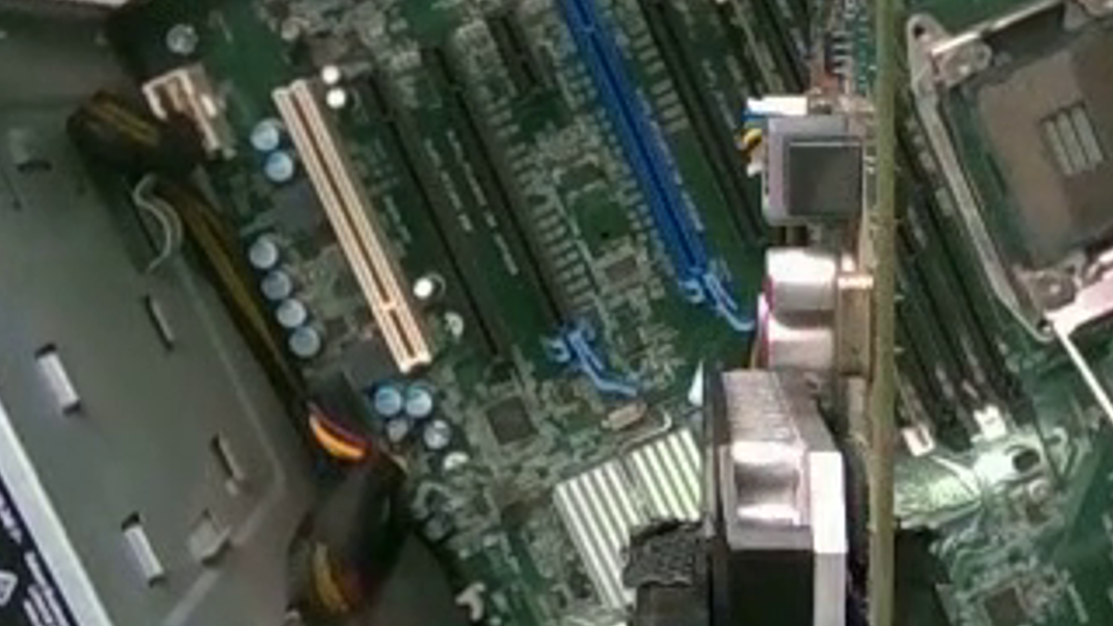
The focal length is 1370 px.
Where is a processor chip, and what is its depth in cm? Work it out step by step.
Pixel: (1066, 123)
Edges: (1037, 55), (1104, 238)
Span in the image = √((1104 - 1037)² + (238 - 55)²) = 195 px
Actual span ≈ 5.7 cm
Distance = focal length × actual span / span in the image = 1370 × 5.7 / 195 = 40.0 cm
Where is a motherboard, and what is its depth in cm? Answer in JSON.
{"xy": [478, 88], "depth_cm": 39.1}
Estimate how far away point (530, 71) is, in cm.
38.4
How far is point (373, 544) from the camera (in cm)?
33.7
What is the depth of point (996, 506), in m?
0.407
